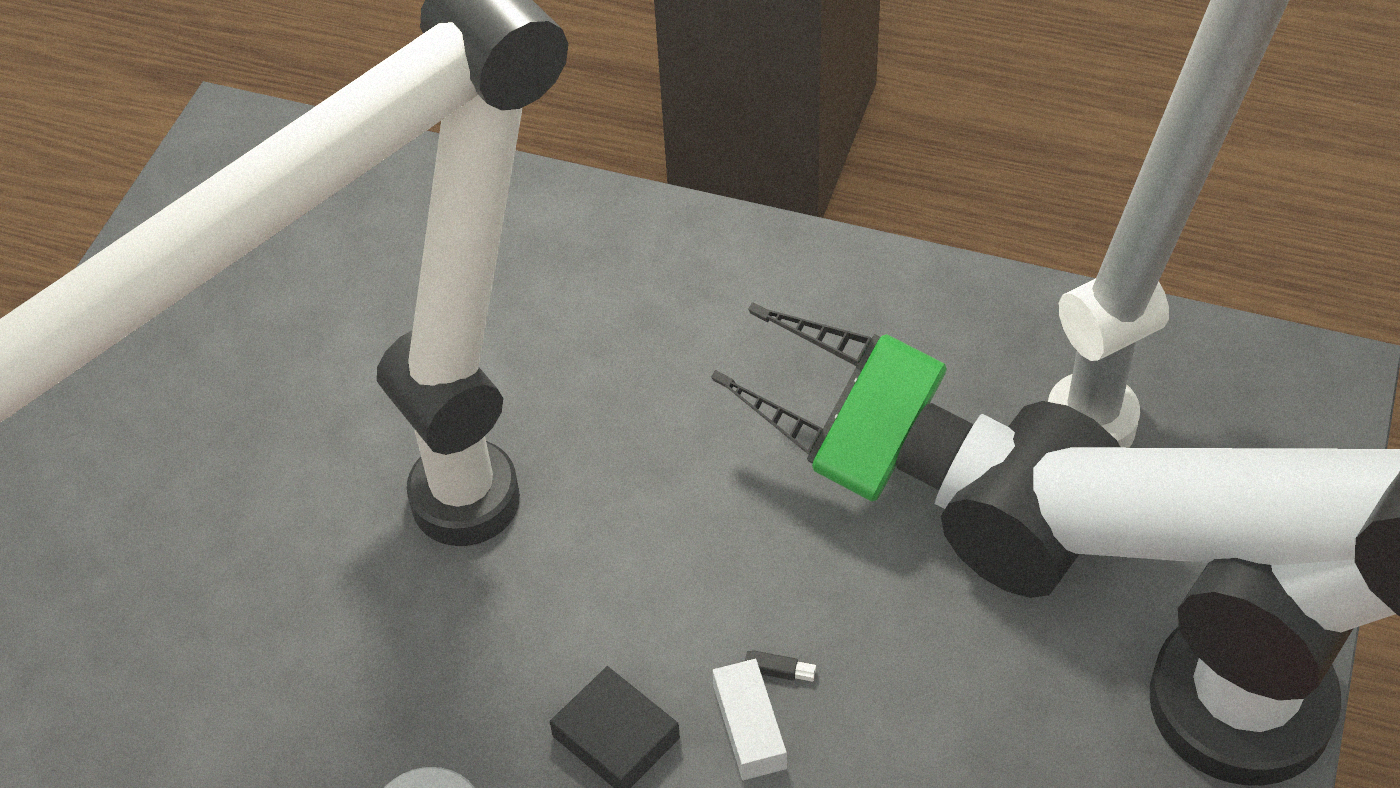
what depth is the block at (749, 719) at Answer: 1.52 m
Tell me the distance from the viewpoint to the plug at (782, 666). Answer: 1.57 m
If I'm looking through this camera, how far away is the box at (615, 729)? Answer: 1.52 m
